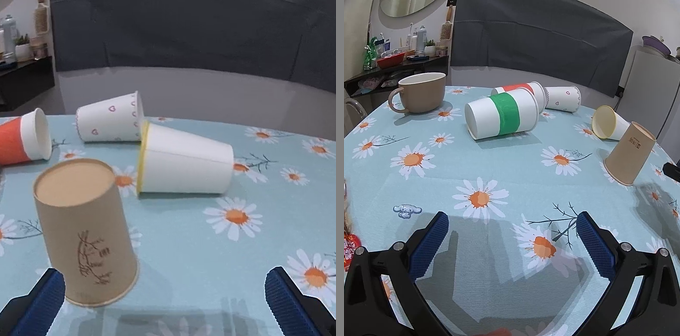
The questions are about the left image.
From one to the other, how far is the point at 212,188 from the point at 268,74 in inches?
31.24

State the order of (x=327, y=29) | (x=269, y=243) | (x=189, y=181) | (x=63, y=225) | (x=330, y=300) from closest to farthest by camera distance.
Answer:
1. (x=63, y=225)
2. (x=330, y=300)
3. (x=269, y=243)
4. (x=189, y=181)
5. (x=327, y=29)

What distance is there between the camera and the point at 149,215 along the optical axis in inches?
10.07

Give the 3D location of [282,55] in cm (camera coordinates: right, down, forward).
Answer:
(41.5, -42.0, 84.4)

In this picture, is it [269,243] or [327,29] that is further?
[327,29]

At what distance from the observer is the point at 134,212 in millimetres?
259

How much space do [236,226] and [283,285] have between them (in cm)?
15.9

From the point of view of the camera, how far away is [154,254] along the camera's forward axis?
21.4cm

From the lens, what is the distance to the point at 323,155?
1.300 ft

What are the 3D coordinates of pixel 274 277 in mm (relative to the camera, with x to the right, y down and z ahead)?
(46, 46, 100)

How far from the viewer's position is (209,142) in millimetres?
268

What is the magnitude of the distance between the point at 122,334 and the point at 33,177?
237mm

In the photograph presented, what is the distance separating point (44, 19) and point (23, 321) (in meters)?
1.146

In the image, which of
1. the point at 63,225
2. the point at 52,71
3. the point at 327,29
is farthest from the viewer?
the point at 52,71

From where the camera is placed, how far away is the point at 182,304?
0.172m

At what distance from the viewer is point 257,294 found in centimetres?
17.9

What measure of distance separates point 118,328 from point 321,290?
0.546 ft

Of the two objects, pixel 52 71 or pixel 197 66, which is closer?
pixel 197 66

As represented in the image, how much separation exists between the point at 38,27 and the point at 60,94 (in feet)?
1.056

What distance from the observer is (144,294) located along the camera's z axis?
179 millimetres

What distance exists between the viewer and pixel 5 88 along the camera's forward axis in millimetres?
752

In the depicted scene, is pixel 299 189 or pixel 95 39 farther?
pixel 95 39

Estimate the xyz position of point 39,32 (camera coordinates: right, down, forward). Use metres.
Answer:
(-0.523, -0.581, 0.906)
